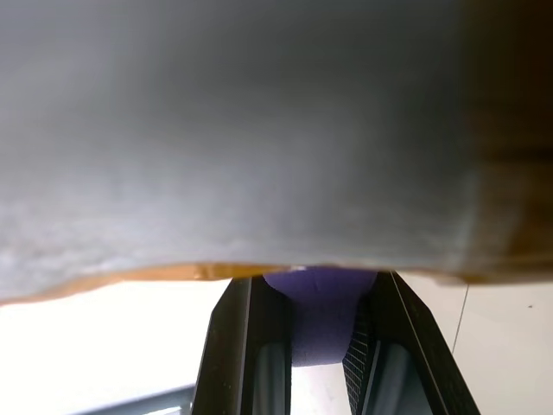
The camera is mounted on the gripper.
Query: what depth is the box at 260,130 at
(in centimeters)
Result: 5 centimeters
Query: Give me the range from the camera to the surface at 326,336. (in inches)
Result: 3 inches
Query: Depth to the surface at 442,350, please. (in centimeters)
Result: 6 centimeters
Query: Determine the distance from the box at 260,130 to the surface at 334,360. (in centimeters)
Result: 6 centimeters
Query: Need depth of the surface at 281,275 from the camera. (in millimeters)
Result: 66 millimeters
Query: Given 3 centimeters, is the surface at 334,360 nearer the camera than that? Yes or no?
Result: no
